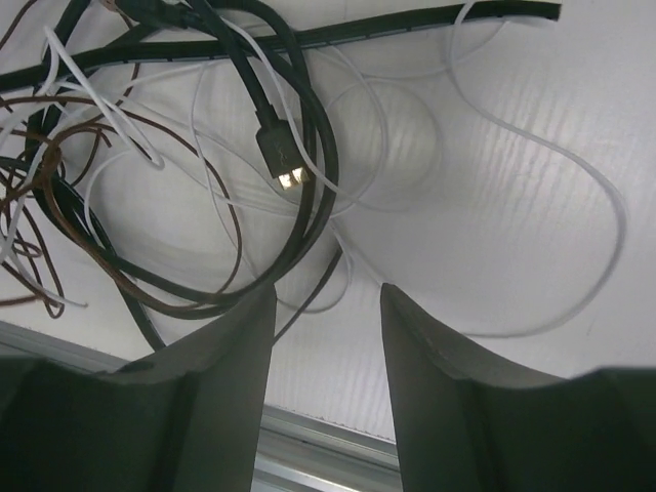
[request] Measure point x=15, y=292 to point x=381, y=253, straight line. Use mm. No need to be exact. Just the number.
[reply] 232
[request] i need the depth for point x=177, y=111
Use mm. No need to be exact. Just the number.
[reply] 191
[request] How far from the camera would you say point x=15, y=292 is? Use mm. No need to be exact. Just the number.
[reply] 247
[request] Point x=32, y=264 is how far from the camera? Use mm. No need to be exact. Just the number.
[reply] 238
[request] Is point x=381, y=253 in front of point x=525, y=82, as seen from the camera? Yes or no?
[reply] no
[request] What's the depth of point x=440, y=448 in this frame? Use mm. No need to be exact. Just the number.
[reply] 72
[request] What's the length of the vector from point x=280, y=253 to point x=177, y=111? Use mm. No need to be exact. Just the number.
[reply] 84
